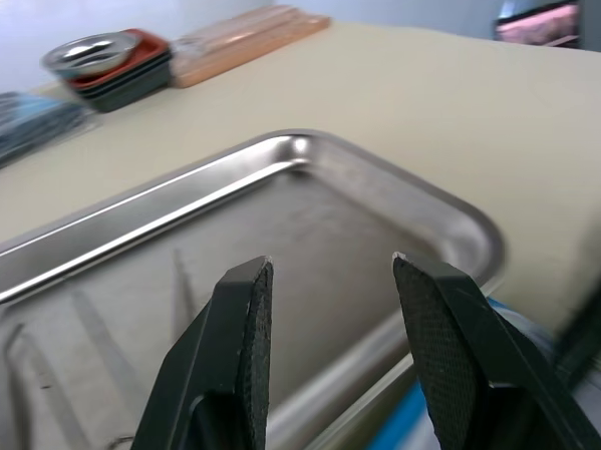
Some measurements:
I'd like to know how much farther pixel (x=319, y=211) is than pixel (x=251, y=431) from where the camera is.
21.7 cm.
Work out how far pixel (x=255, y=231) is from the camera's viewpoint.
26.6 cm.
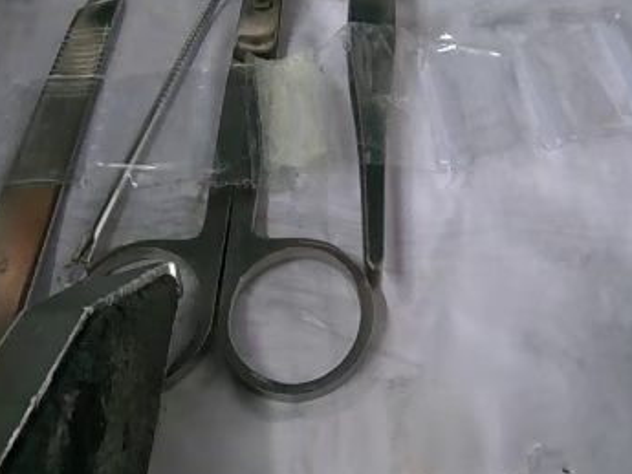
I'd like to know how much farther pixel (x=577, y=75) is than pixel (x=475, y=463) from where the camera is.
4.5 cm.
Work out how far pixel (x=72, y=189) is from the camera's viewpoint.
11.5 cm.
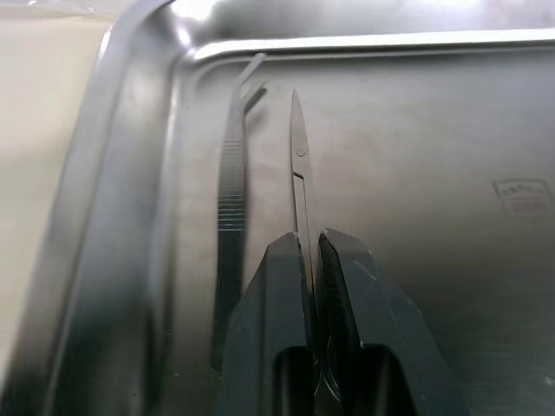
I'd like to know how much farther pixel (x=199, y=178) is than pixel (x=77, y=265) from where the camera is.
3.1 cm.
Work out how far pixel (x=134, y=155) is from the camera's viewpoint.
11.2 cm.
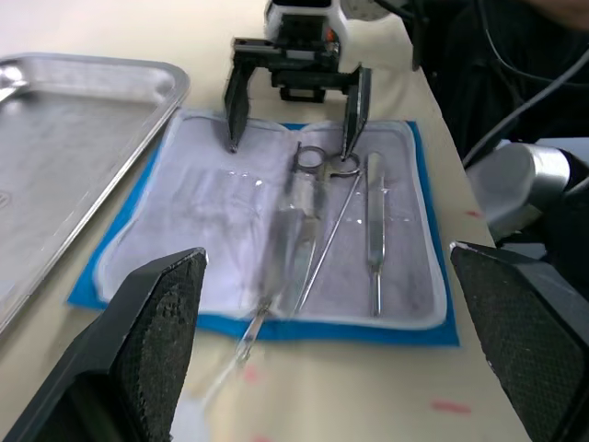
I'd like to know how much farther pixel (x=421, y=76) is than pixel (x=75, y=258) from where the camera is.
12.0 cm.
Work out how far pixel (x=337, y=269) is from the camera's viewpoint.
18.5 cm.
